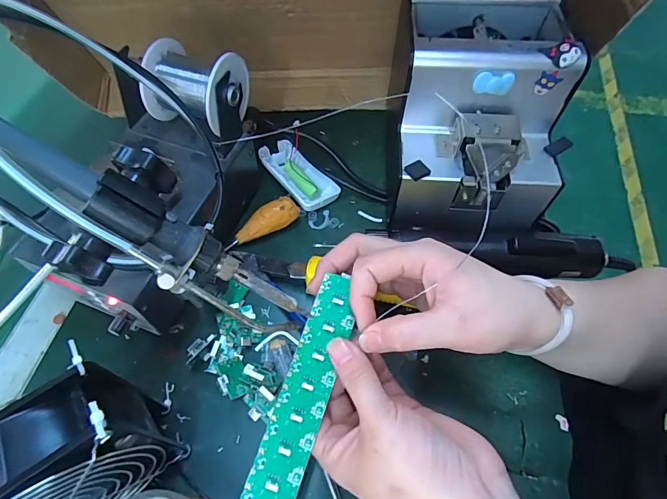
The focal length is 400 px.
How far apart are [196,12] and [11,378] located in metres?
0.36

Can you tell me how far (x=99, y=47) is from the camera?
0.25m

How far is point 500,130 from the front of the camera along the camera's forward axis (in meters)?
0.31

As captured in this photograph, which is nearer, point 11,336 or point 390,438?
point 390,438

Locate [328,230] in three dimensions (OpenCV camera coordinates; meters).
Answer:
(-0.006, -0.019, 0.385)

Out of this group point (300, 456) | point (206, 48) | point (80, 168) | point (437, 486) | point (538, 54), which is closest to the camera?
point (80, 168)

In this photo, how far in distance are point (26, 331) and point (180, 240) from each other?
23.7 cm

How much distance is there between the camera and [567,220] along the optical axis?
134.1 centimetres

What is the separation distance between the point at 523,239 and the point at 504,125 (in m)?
0.09

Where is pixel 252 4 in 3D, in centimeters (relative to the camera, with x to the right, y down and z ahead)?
(-7.8, -23.4, 37.6)

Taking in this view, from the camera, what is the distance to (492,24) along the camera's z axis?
1.152ft

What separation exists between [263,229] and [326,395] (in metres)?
0.17

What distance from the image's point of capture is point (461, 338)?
0.24m

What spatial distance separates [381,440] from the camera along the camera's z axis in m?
0.21

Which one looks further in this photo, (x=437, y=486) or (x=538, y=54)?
(x=538, y=54)

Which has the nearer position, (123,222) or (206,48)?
(123,222)

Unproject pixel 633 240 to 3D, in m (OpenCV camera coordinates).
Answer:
(0.936, -0.029, 1.283)

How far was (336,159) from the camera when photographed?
1.386 ft

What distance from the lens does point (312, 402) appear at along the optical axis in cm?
25.4

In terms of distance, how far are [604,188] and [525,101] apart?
1342 mm

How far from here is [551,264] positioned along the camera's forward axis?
33.8 cm

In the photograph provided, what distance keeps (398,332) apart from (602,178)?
4.976 ft

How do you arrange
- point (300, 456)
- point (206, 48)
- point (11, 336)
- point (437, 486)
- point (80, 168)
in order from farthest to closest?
1. point (206, 48)
2. point (11, 336)
3. point (300, 456)
4. point (437, 486)
5. point (80, 168)
